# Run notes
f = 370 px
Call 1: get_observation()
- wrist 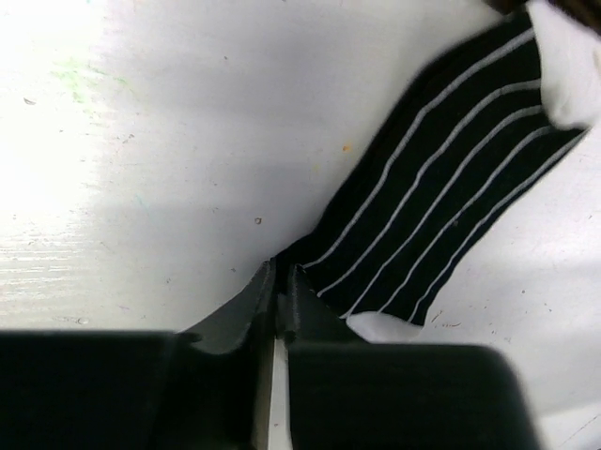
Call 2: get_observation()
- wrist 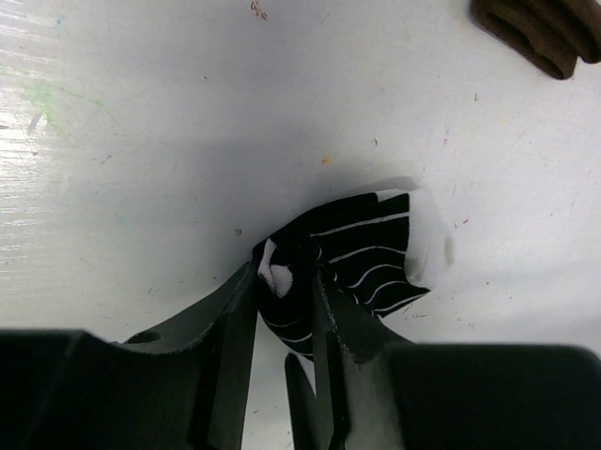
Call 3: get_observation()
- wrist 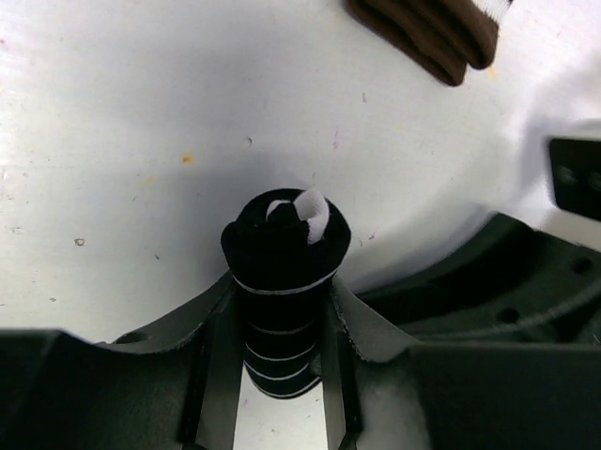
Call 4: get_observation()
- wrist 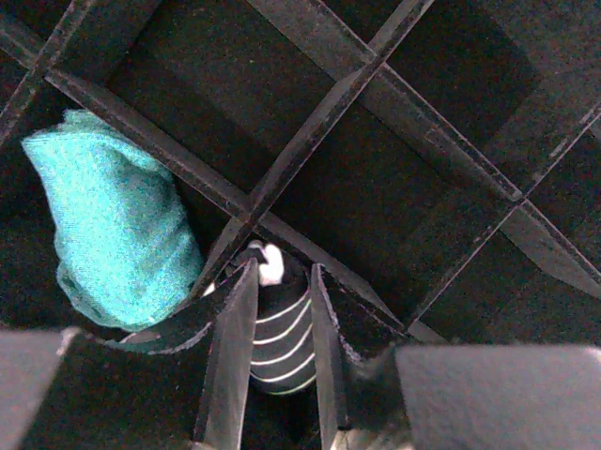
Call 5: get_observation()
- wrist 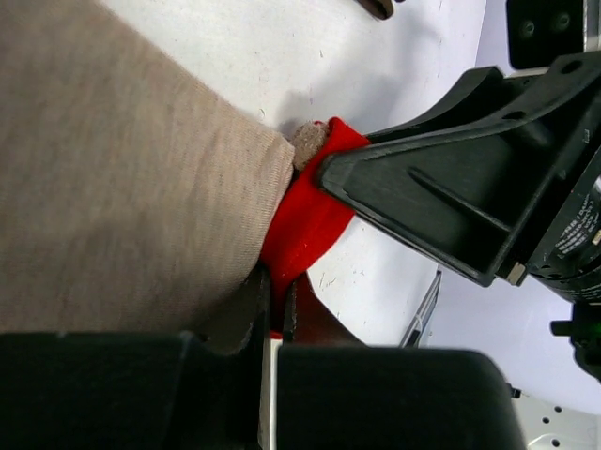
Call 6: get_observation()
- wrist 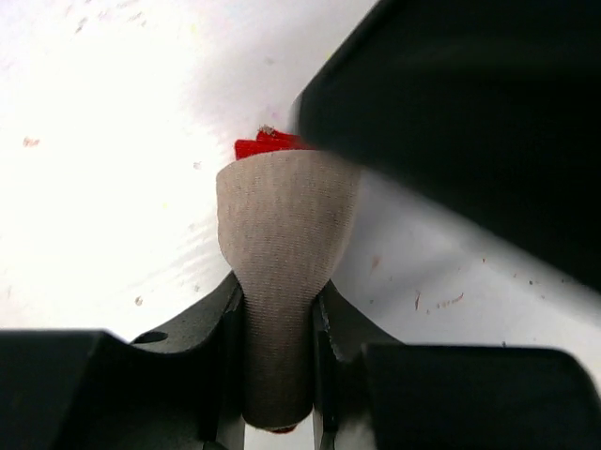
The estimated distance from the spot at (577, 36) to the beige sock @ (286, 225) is 0.076 meters.
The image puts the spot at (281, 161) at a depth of 0.108 meters.
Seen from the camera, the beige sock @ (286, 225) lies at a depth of 0.106 meters.
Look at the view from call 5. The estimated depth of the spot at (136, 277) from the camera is 0.096 meters.
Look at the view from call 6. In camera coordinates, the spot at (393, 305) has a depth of 0.168 meters.
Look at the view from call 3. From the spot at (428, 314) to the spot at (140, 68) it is 0.163 meters.
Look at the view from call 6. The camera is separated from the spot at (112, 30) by 0.139 meters.
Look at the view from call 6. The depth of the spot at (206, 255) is 0.157 meters.
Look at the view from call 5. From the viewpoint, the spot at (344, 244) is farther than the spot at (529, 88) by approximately 0.088 meters.
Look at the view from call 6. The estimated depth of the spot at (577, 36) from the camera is 0.045 meters.
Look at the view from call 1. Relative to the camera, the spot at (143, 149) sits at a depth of 0.115 meters.
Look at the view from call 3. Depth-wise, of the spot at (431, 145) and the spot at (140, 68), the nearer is the spot at (140, 68).
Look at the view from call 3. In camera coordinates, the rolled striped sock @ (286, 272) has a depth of 0.106 meters.
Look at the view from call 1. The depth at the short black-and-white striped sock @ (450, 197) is 0.158 meters.
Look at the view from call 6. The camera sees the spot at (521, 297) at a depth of 0.173 meters.
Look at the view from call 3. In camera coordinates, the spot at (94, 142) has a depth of 0.107 meters.
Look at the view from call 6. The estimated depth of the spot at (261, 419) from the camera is 0.101 meters.
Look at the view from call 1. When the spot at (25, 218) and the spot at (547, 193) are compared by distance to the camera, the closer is the spot at (25, 218).
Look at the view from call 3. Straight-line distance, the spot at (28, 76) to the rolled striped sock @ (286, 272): 0.085 meters.
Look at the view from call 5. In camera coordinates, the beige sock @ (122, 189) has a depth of 0.088 meters.
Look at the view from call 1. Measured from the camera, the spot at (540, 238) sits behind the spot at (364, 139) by 0.062 meters.
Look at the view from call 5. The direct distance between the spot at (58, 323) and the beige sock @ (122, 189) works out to 0.033 meters.
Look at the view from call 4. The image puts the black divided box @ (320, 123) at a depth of 0.140 meters.
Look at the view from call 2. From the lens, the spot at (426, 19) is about 0.128 meters away.
